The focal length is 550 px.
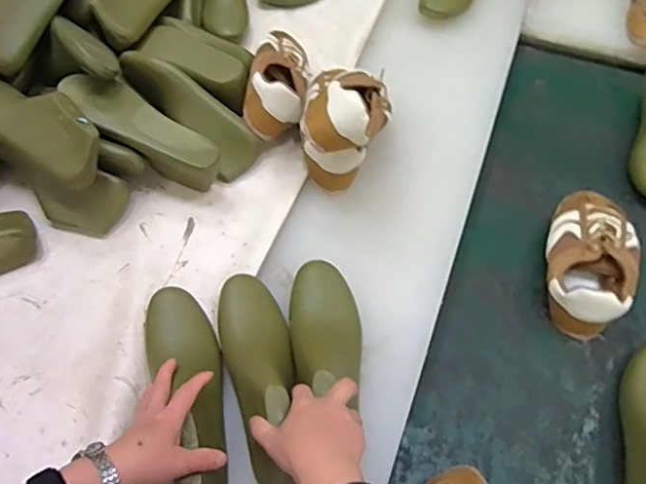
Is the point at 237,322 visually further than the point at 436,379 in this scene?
No

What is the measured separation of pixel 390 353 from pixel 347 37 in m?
0.582

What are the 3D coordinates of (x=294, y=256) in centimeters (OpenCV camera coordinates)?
(-4.0, 2.0, 73.1)

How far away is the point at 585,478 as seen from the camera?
66.3 centimetres

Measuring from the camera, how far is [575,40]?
1.063m

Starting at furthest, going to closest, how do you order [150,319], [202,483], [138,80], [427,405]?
[138,80] > [427,405] > [150,319] > [202,483]

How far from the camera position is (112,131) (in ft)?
2.227

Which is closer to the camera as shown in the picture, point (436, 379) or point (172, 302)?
point (172, 302)

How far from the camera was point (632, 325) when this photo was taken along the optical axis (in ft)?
2.574

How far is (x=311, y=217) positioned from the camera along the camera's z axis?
0.766 m

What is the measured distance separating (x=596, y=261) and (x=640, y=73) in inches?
19.47

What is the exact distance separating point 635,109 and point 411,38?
39.6cm

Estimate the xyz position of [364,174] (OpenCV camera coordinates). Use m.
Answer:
(0.057, -0.097, 0.811)

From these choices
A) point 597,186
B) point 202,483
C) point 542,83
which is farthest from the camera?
point 542,83

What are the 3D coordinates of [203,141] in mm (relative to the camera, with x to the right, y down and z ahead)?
(-162, -134, 719)

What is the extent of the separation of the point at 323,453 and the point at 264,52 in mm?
569

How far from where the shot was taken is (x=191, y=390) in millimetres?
524

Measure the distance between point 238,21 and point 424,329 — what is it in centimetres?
62.9

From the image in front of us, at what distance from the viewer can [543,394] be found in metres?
0.714

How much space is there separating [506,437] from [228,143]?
0.527m

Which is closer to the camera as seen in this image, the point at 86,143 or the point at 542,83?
the point at 86,143

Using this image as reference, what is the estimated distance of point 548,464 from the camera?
0.668 meters

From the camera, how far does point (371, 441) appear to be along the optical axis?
0.613 meters
